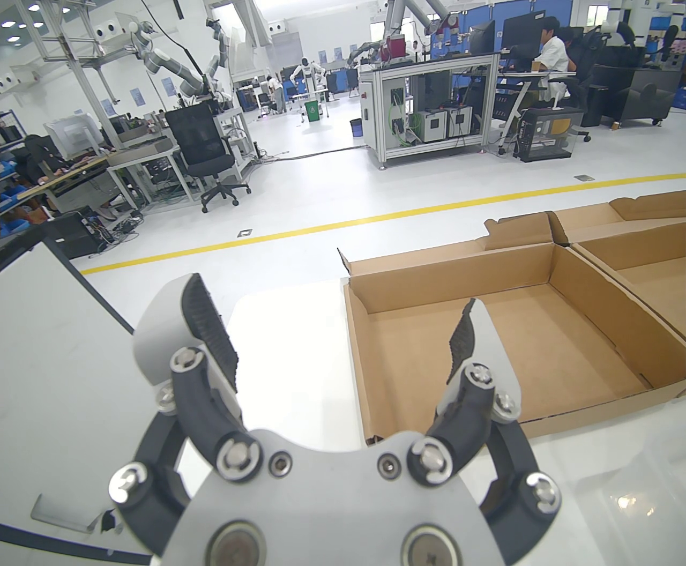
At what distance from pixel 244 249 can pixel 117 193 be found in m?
2.793

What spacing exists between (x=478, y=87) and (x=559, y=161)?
1.208 meters

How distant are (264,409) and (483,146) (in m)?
3.530

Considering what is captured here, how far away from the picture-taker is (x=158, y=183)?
3696 millimetres

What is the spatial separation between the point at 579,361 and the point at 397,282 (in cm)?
23.9

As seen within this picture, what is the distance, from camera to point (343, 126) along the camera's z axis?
4.488 m

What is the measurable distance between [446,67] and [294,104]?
4.397 meters

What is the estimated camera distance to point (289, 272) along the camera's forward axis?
174.3 centimetres

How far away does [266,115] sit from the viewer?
222.77 inches

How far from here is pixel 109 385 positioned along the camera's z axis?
464mm

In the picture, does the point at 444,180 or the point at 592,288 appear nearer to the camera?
the point at 592,288

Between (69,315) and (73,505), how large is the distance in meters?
0.298

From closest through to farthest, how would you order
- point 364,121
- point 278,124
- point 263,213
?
point 263,213, point 364,121, point 278,124

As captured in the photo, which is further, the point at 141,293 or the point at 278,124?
the point at 278,124

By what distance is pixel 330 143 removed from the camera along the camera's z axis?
3942mm

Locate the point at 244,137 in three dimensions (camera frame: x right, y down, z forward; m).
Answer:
(-1.326, -2.190, 3.682)

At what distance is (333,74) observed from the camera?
17.025ft

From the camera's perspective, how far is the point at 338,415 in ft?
1.003

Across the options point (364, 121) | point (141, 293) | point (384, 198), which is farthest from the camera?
point (364, 121)

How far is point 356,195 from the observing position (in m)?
2.472

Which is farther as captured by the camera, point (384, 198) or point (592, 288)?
point (384, 198)

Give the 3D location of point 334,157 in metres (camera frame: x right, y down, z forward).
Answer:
(-0.003, -1.766, 3.480)

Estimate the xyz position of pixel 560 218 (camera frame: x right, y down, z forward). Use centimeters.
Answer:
(51.4, -15.4, 55.6)
